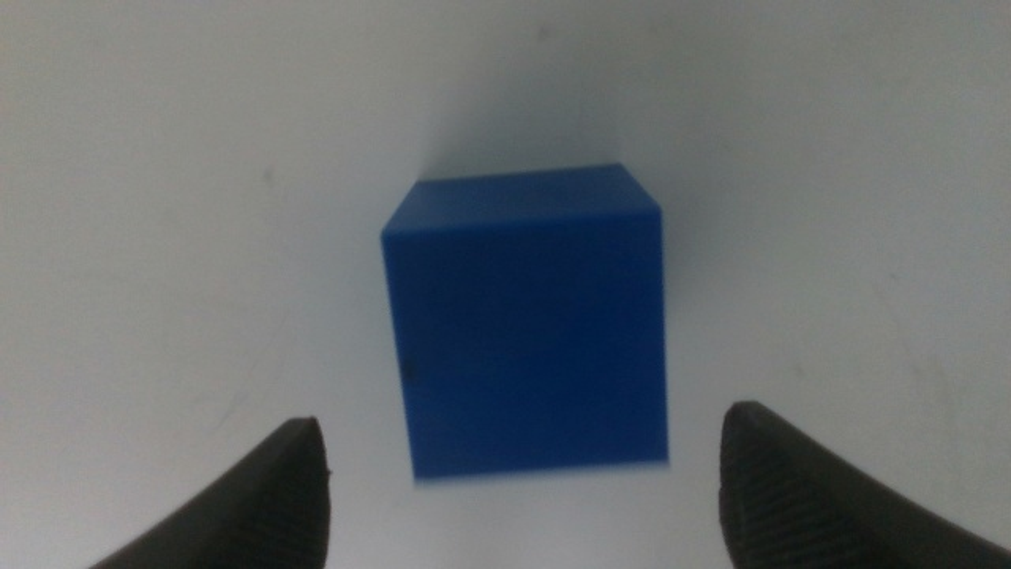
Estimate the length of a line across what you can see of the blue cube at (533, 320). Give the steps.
Physical span: about 5.1 cm
Opposite edges: (395, 331), (663, 311)
Span in pixels = sqrt((663 - 395)^2 + (331 - 311)^2) = 269 px
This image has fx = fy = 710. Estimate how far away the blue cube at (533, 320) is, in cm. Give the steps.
Depth = focal length * physical span / span in pixels = 710 * 5.1 / 269 = 13.5 cm
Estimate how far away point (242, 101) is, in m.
0.17
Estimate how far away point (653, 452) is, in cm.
14.3
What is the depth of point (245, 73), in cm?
16.8
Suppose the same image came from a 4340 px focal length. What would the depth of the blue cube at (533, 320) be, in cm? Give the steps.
Depth = focal length * physical span / span in pixels = 4340 * 5.1 / 269 = 82.3 cm
